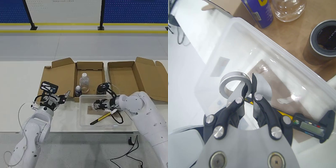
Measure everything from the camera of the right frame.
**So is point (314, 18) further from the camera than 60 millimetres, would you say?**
yes

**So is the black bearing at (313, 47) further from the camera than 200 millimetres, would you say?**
no

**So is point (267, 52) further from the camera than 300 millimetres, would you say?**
no

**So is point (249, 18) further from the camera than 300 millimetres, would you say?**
no

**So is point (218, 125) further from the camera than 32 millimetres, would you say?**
yes

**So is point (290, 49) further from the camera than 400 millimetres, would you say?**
no

